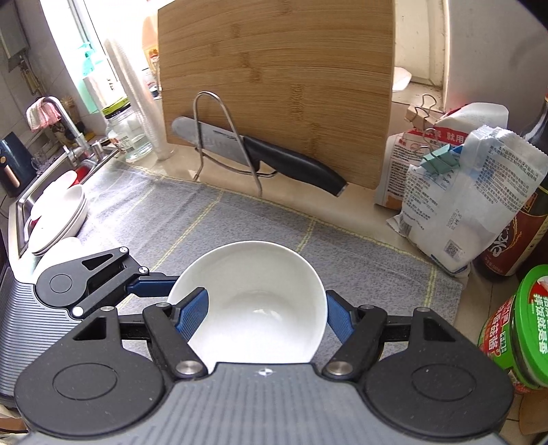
The bamboo cutting board @ [274, 85] lies at roughly 24.3 centimeters from the camera.
The white bowl @ [254, 301] lies at roughly 16.6 centimeters from the camera.
The grey mat @ [239, 226] lies at roughly 31.4 centimeters from the camera.
The knife @ [260, 157] lies at roughly 28.1 centimeters from the camera.
